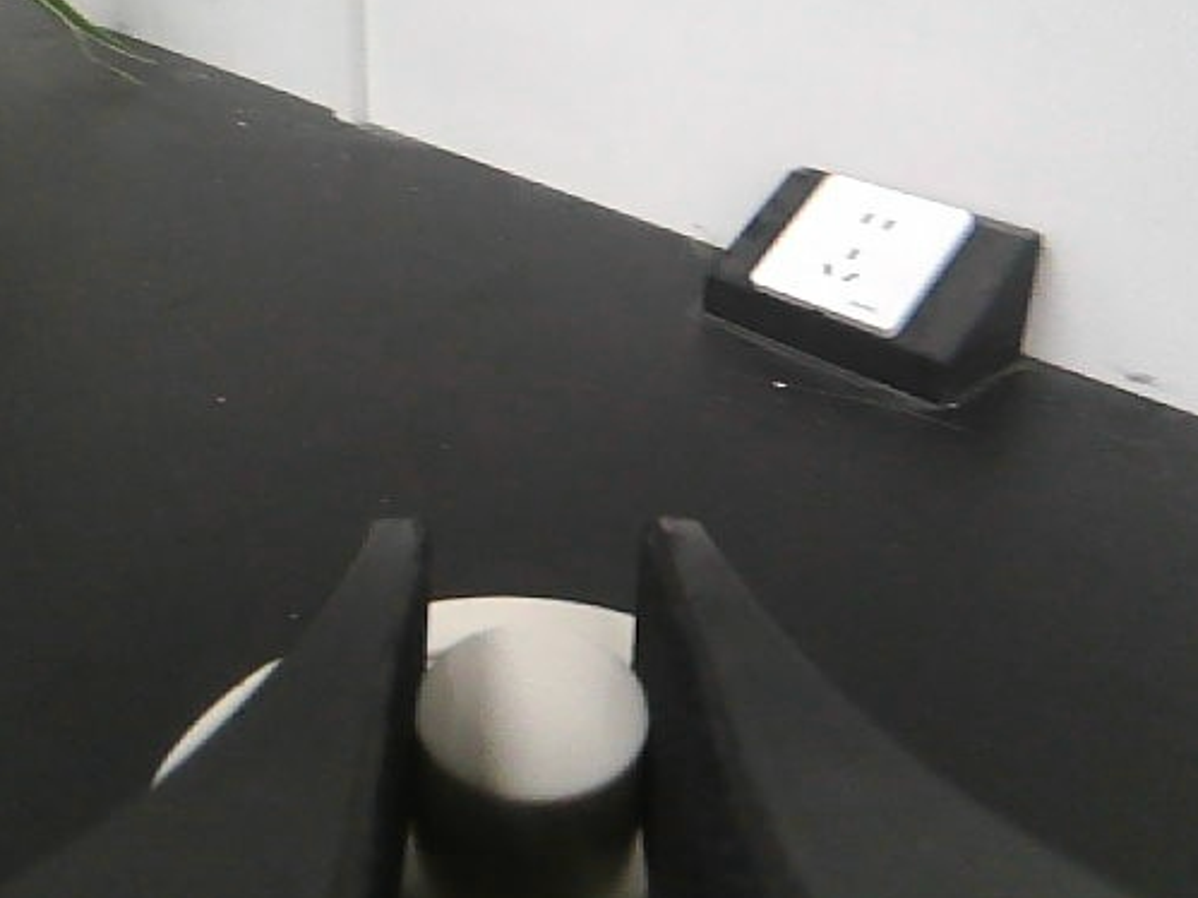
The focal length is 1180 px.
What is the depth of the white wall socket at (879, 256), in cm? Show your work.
Real size ~ 8.7 cm
Edges: (790, 223), (936, 277)
Size in the image = sqrt((936 - 790)**2 + (277 - 223)**2) = 156 px
Distance = focal length * real size / size in the image = 1180 * 8.7 / 156 = 65.8 cm
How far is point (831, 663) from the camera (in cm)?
41.4
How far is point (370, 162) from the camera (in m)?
0.901
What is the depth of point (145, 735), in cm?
37.3
